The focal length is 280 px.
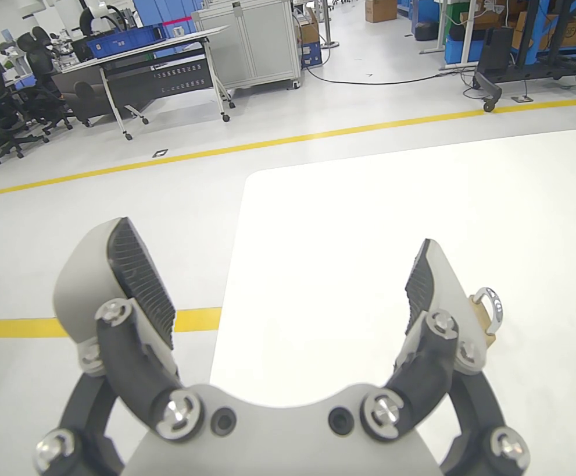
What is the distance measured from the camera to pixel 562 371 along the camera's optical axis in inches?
9.00

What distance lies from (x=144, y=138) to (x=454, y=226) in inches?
113.12

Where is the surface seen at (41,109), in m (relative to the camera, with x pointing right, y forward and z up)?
(-3.103, 3.270, 1.611)

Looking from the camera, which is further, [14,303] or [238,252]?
[14,303]

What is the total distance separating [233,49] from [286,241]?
2958 millimetres

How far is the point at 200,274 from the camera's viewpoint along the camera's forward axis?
1313mm

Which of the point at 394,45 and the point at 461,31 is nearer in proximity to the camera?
the point at 461,31

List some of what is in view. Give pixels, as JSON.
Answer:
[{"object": "brass lock", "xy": [485, 326]}]

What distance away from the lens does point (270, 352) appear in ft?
0.950

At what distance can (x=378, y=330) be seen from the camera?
0.935 feet

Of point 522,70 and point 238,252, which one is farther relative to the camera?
point 522,70

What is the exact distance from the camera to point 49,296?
4.480 ft

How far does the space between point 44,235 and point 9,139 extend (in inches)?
87.13

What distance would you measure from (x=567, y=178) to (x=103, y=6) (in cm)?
400.1

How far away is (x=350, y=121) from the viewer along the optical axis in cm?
212.6

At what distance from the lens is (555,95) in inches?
75.02

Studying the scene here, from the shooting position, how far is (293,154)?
1.932 m

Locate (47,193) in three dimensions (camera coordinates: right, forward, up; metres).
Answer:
(-1.950, 2.168, 0.358)
